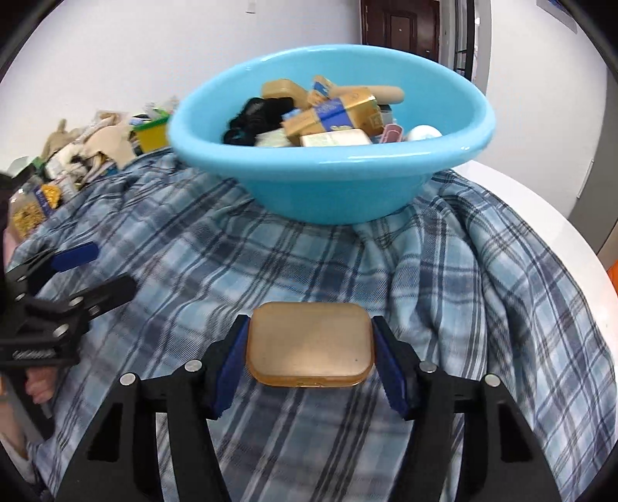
1. If you measured straight from the spot at pixel (387, 355) to the spot at pixel (429, 215) with a ruler, what would you get?
A: 560 mm
B: 291 mm
C: 151 mm
C
2. How far does the spot at pixel (429, 215) lie from the point of view of this shot?
A: 297 mm
B: 120 mm
C: 189 mm
C
3. Check whether the distance from the camera to the spot at pixel (398, 372) exceeds 100 mm.
A: No
B: Yes
A
4. Measured from the camera, is the spot at pixel (228, 253) farther than the spot at pixel (387, 355)?
A: No
B: Yes
B
5. Quick one: depth of the spot at pixel (238, 290)?
A: 281 mm
B: 177 mm
B
6. Check whether the distance from the camera to the spot at pixel (106, 250) is below 400 mm.
A: Yes
B: No
A
7. Camera-to-spot at pixel (469, 246) range?
A: 171 mm
B: 86 mm
A
8. need distance the spot at pixel (228, 253) to the spot at pixel (469, 246)
A: 134 mm
B: 338 mm
C: 213 mm
C
